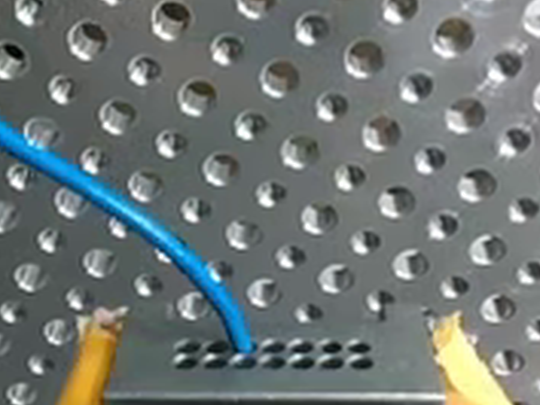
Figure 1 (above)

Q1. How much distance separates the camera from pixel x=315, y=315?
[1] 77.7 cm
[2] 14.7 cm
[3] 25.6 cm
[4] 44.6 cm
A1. [3] 25.6 cm

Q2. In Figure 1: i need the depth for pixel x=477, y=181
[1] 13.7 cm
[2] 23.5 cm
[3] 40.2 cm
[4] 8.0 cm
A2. [2] 23.5 cm

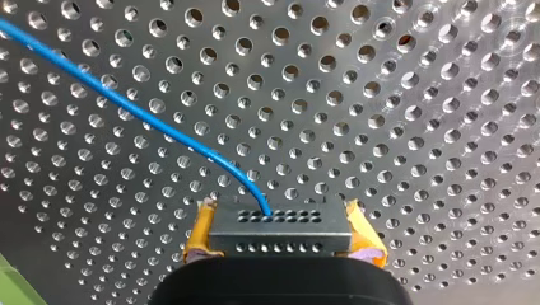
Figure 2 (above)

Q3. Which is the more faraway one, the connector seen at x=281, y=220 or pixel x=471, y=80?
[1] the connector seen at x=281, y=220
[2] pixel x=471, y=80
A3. [2] pixel x=471, y=80

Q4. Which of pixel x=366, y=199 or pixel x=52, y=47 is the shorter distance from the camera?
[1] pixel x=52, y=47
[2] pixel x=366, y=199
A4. [1] pixel x=52, y=47

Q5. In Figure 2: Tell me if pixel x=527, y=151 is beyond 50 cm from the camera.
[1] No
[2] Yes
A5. [1] No

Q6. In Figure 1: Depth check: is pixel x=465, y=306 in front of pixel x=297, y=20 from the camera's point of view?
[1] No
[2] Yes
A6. [1] No

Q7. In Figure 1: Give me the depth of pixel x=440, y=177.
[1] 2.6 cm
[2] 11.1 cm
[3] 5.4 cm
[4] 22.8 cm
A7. [4] 22.8 cm

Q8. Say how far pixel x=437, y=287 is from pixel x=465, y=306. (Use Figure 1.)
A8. 1.0 cm

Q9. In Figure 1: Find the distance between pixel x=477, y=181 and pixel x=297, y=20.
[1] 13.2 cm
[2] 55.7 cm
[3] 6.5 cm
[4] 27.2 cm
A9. [3] 6.5 cm

